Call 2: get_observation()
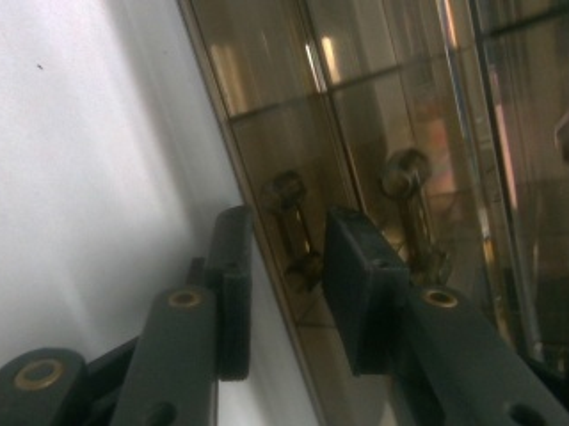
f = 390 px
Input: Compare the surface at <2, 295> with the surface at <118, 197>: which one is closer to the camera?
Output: the surface at <2, 295>
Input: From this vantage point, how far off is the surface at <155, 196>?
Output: 9.6 cm
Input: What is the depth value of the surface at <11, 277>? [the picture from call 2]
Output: 6.8 cm
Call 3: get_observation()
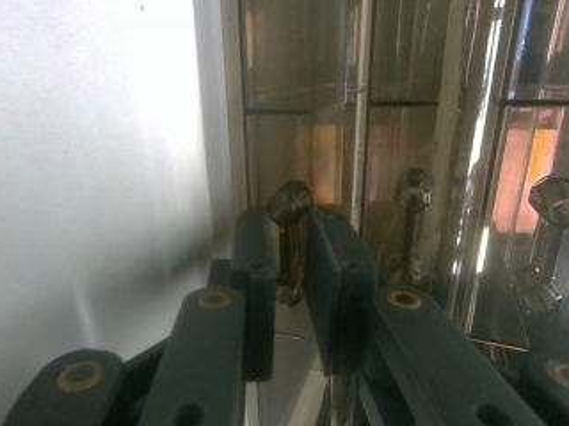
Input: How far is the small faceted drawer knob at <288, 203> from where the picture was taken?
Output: 9.3 cm
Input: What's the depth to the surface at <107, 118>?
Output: 7.3 cm
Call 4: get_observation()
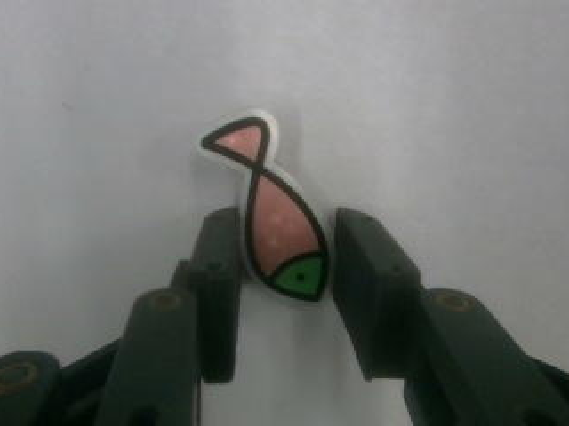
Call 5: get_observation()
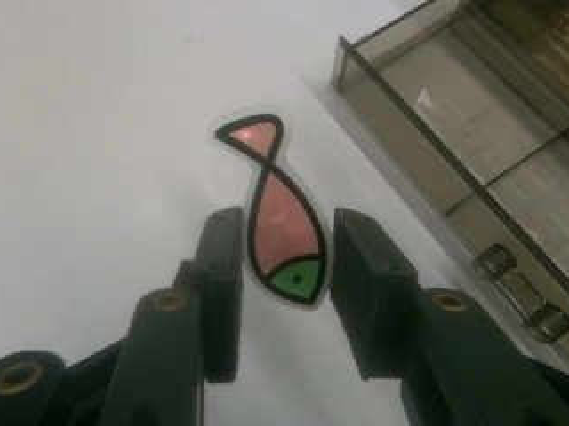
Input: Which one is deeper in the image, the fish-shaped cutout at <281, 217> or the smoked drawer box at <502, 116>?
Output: the smoked drawer box
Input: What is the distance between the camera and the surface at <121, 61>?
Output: 18.5 cm
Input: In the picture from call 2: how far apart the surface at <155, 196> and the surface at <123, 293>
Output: 2.5 cm
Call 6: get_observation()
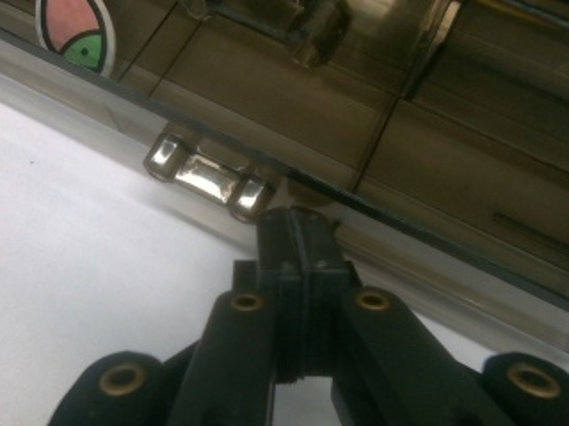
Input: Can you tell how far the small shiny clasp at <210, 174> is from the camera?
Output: 9.1 cm
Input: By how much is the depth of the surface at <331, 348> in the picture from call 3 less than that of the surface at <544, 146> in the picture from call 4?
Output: 3.5 cm
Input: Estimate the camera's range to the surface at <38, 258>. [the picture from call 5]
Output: 15.1 cm
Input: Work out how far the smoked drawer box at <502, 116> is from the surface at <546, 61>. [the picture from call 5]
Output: 3.9 cm
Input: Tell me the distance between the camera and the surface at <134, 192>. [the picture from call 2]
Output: 9.1 cm
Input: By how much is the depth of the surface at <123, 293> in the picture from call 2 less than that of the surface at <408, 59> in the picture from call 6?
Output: 4.8 cm
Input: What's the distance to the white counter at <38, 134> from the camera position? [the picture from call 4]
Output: 10.2 cm
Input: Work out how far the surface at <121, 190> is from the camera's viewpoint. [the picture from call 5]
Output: 16.2 cm
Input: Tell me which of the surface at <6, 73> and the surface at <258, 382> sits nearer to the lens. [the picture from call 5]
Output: the surface at <258, 382>
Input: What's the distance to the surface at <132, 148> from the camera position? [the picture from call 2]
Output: 9.2 cm
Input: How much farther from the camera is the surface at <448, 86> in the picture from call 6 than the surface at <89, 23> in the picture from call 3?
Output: 6.5 cm
